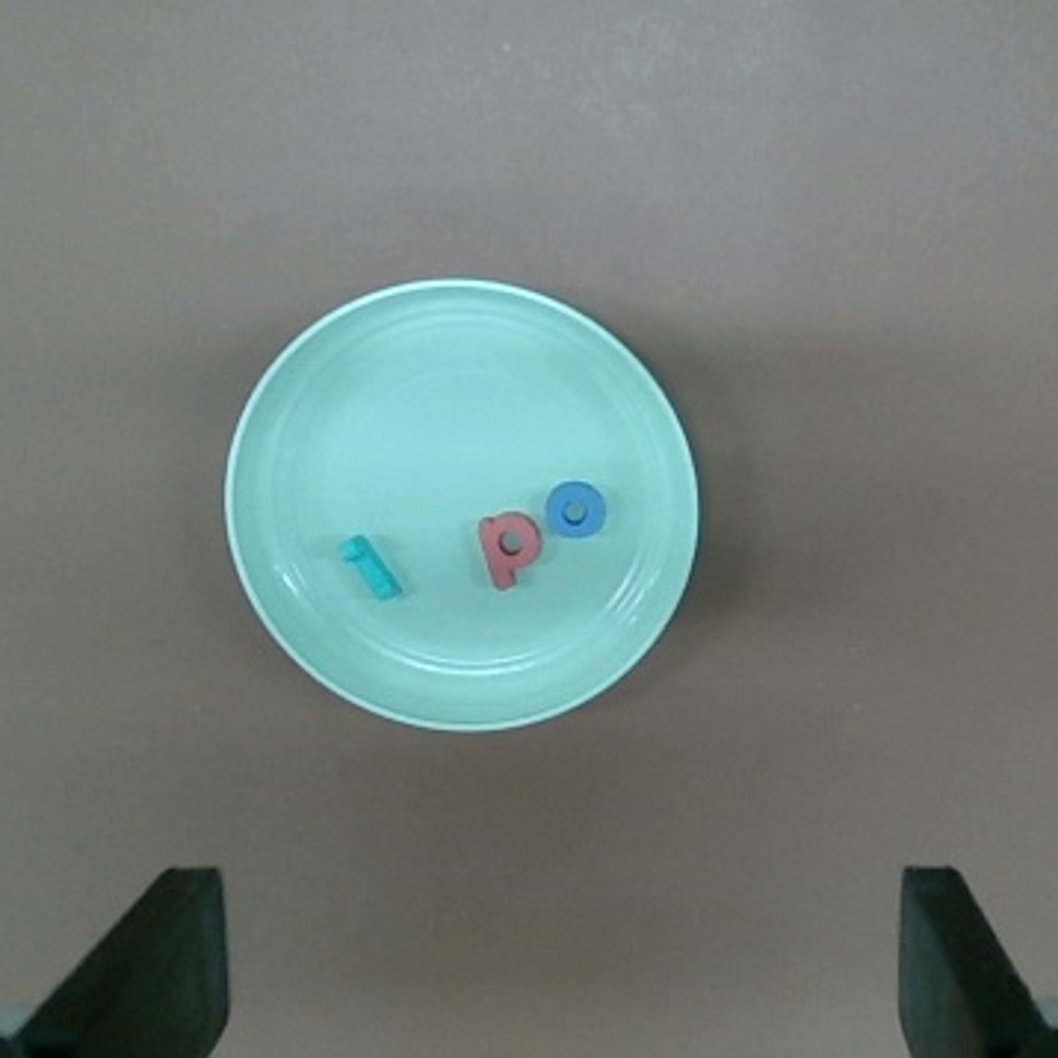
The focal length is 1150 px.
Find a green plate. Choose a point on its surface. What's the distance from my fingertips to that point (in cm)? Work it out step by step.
Where the fingertips would meet: pixel (566, 892), depth ≈ 16.4 cm
Green plate: pixel (435, 403), depth ≈ 49.2 cm
Ahead = object depth - fingertip depth = 49.2 - 16.4 = 32.8 cm
Right of the fingertips ≈ -7.7 cm
Down from the fingertips ≈ -8.6 cm
Distance = √(ahead² + right² + down²) = √(32.8² + (-7.7)² + (-8.6)²) = 34.8 cm
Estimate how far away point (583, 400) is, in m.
0.492
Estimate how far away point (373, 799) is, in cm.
54.1
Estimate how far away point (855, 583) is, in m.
0.522
